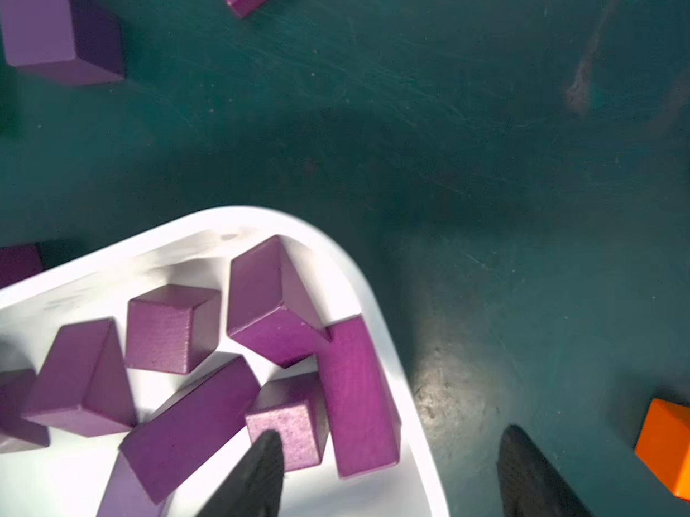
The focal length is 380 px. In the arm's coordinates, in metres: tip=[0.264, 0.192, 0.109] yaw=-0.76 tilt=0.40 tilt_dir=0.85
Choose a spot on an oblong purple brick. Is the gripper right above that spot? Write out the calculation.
Oblong purple brick: at (362, 411)
Spot straight below the gripper: (385, 398)
Gap right in the image ≈ -0.011 m
Gap up in the image ≈ -0.025 m
Image right, in the arm's axes = (cos(yaw), sin(yaw)) = (cos(-0.76), sin(-0.76)) = (0.725, -0.689)
Image up, in the arm's axes = (-sin(yaw), cos(yaw)) = (0.689, 0.725)
Move = gap right · image right + gap up · image up = -0.011 · (0.725, -0.689) + (-0.025) · (0.689, 0.725) = (-0.025, -0.011) m
Goal = tip + move = (0.264, 0.192) + (-0.025, -0.011) = (0.239, 0.181) m
Distance to move = √((-0.025)² + (-0.011)²) = 0.027 m
Lined up (within 0.02 m)? 0.027 ≥ 0.02, so no
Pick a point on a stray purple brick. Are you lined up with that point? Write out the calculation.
Stray purple brick: at (78, 400)
Spot straight below the gripper: (385, 398)
Gap right in the image ≈ -0.135 m
Gap up in the image ≈ -0.019 m
Image right, in the arm's axes = (cos(yaw), sin(yaw)) = (cos(-0.76), sin(-0.76)) = (0.725, -0.689)
Image up, in the arm's axes = (-sin(yaw), cos(yaw)) = (0.689, 0.725)
Move = gap right · image right + gap up · image up = -0.135 · (0.725, -0.689) + (-0.019) · (0.689, 0.725) = (-0.111, 0.079) m
Goal = tip + move = (0.264, 0.192) + (-0.111, 0.079) = (0.153, 0.271) m
Distance to move = √((-0.111)² + 0.079²) = 0.136 m
Lined up (within 0.02 m)? 0.136 ≥ 0.02, so no
